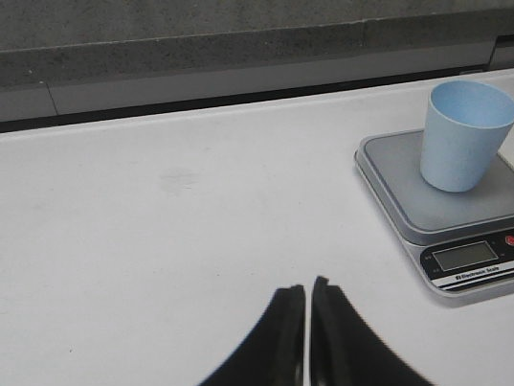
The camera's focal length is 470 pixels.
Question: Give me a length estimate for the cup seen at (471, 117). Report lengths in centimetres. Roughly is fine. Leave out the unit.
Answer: 10

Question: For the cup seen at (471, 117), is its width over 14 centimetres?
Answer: no

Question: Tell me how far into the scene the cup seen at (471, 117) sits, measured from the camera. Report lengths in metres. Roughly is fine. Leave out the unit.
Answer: 0.44

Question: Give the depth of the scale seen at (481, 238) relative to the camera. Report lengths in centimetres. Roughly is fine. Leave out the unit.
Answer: 43

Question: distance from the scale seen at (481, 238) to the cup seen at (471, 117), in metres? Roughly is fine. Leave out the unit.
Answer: 0.11

